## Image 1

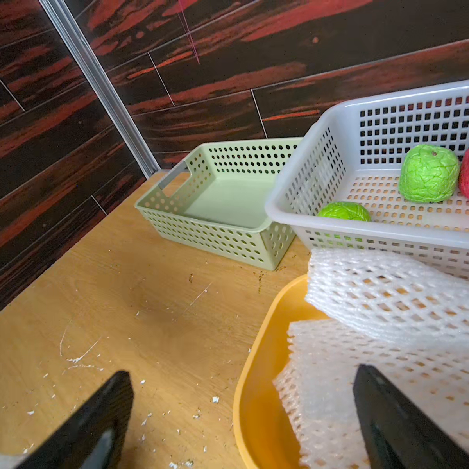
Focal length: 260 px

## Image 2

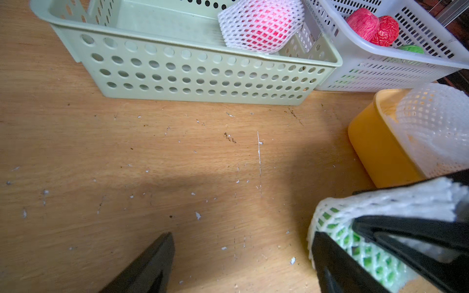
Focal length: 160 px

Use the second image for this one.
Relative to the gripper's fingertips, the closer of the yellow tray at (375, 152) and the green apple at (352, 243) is the green apple.
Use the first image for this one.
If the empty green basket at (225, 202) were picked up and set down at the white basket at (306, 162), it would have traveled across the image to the right.
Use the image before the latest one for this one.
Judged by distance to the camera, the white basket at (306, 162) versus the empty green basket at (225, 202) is closer.
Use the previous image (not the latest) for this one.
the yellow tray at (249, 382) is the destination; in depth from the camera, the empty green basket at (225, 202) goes closer
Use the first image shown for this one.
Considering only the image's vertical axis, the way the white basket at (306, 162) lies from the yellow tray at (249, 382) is up.
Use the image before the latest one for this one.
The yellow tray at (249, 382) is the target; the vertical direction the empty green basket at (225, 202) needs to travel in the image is down.
